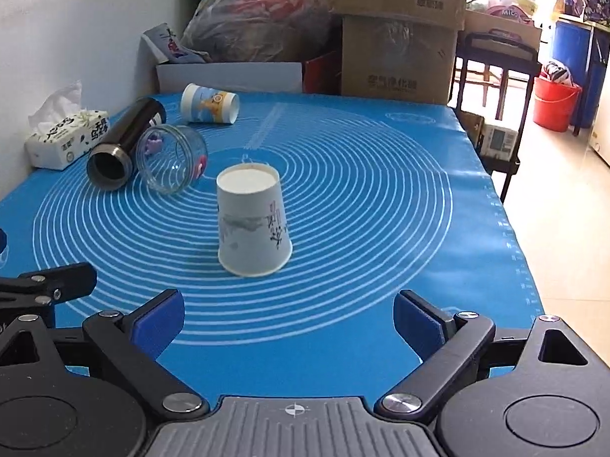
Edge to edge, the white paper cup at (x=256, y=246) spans 2 inches.
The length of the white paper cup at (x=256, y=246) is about 4 inches.
